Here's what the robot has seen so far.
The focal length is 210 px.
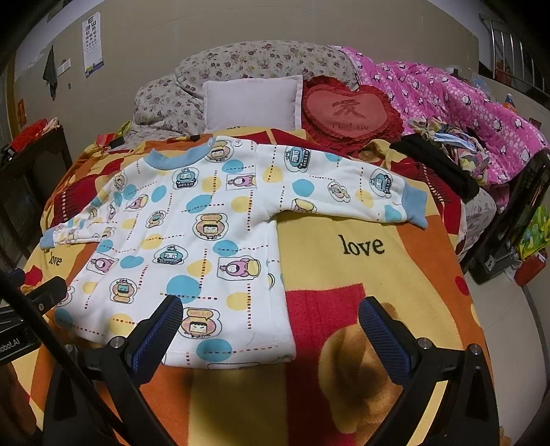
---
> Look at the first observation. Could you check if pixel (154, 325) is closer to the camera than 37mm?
no
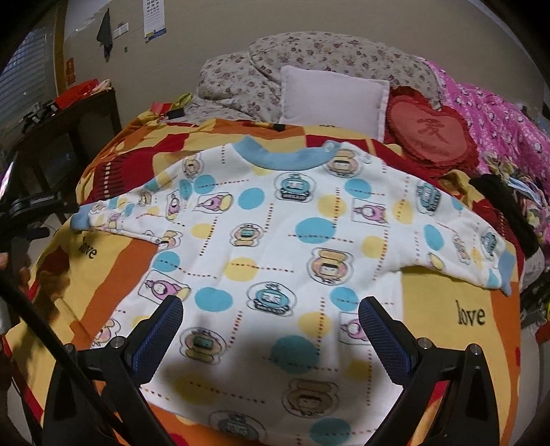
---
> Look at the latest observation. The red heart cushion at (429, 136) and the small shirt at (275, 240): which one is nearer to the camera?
the small shirt
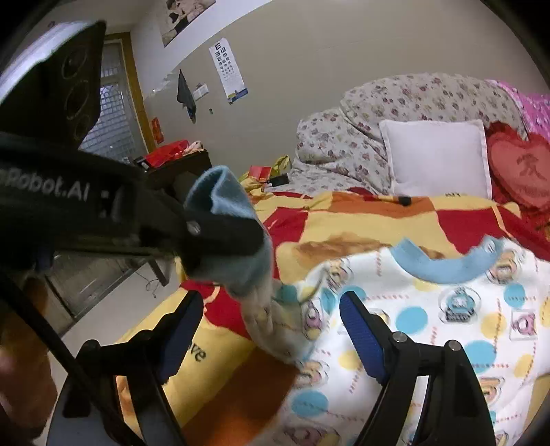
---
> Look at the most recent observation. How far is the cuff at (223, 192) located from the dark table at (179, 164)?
1596mm
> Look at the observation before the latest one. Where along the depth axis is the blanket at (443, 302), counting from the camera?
152mm
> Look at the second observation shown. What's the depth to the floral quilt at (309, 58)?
580mm
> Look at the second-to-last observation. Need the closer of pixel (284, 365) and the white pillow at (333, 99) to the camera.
pixel (284, 365)
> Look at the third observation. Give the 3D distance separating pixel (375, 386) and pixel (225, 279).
148mm
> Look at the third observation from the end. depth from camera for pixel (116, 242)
225mm
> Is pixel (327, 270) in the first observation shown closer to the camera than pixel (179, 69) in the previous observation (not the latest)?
yes
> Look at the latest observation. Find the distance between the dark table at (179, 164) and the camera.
1443mm
